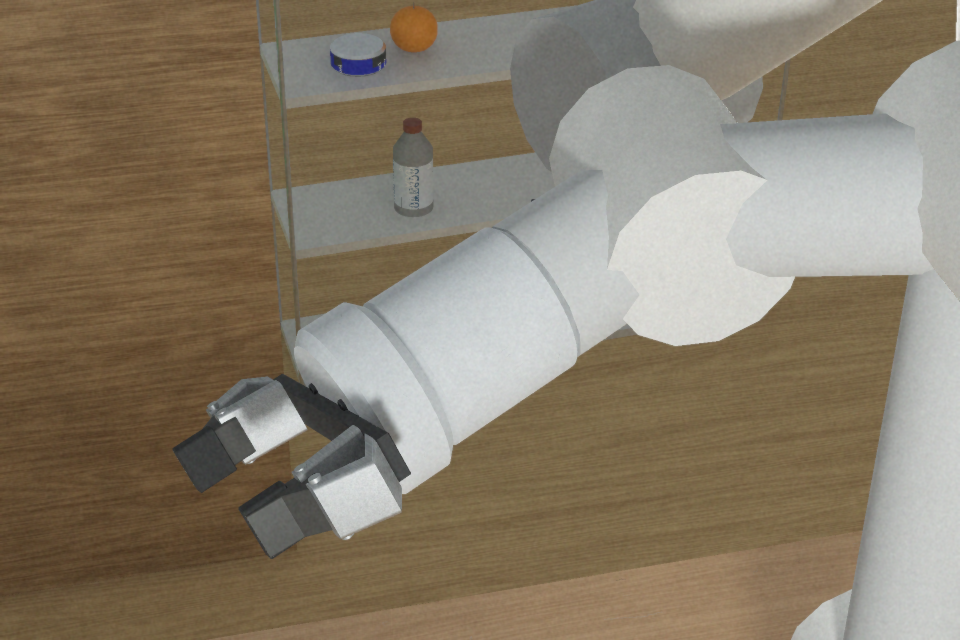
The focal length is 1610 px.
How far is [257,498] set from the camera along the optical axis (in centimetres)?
53.9

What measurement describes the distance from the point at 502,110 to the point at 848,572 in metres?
2.510

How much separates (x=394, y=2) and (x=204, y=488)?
134.72 inches

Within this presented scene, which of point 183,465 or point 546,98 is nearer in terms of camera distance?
point 183,465

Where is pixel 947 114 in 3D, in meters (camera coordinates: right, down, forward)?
(0.164, -0.072, 0.566)

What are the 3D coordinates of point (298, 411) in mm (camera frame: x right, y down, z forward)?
(-71, 36, 634)

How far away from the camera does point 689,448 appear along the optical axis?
2.599 meters

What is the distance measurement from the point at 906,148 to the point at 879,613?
21.7 centimetres

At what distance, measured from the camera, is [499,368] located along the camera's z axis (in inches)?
23.16

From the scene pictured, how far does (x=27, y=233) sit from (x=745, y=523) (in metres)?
1.149

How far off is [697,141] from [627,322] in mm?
74

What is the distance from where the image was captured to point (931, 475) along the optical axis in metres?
0.629

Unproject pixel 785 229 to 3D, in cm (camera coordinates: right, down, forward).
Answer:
(11.2, -3.3, 59.4)

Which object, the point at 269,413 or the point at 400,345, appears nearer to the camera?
the point at 400,345

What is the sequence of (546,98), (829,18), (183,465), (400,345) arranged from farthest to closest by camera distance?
(546,98)
(829,18)
(183,465)
(400,345)

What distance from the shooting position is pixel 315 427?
621mm

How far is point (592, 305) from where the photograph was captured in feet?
1.977

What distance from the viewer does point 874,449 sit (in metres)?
2.602

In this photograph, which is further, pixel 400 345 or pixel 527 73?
pixel 527 73

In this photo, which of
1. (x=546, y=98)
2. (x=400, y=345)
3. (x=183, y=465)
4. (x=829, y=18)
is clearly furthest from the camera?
(x=546, y=98)

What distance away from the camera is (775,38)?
726 mm

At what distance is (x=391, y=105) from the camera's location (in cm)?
351.9

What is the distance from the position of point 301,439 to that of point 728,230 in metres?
2.050
